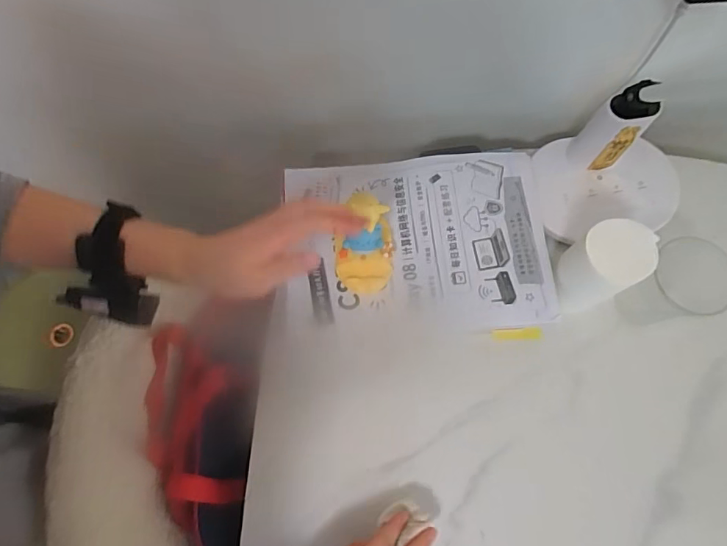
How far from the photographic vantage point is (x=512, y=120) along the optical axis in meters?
0.633

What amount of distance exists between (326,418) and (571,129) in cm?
51.3

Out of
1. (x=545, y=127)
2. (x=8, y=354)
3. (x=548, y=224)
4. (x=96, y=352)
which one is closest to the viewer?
(x=96, y=352)

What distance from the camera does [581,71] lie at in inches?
21.50

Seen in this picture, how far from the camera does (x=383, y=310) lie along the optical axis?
515 millimetres

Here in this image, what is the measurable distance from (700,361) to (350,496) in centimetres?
43.2

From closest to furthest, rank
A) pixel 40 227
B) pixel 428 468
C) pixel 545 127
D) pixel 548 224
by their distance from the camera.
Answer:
pixel 40 227, pixel 428 468, pixel 548 224, pixel 545 127

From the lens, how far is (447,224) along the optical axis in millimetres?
536

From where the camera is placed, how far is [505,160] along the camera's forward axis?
1.833ft

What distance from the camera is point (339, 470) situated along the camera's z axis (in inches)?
20.34

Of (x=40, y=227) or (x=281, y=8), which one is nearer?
(x=40, y=227)

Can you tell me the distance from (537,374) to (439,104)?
35.8 cm

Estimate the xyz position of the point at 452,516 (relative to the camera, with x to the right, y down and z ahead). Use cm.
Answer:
(9.6, 26.3, 50.1)

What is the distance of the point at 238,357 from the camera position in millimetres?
523

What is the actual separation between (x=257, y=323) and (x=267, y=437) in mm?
128

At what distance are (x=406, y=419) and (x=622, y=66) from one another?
1.571 feet

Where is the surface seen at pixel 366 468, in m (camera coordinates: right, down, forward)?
(0.003, 0.218, 0.516)

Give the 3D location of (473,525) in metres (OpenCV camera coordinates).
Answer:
(0.119, 0.274, 0.503)

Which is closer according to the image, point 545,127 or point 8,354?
point 545,127

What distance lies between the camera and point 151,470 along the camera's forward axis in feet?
1.606

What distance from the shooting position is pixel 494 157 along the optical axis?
0.561 metres

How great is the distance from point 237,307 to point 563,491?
0.412 m

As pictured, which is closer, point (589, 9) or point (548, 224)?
point (589, 9)
